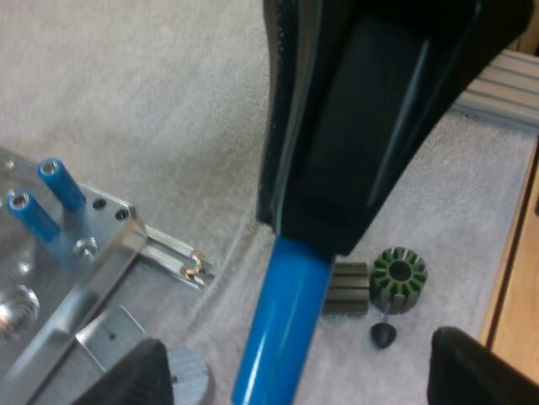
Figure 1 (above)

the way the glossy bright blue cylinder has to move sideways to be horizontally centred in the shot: right.
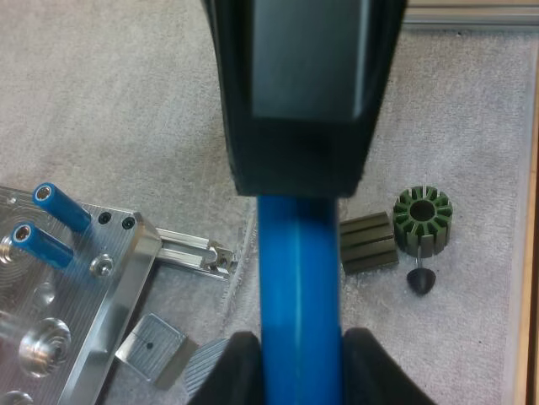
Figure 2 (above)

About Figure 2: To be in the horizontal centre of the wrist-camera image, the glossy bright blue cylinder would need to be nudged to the right.
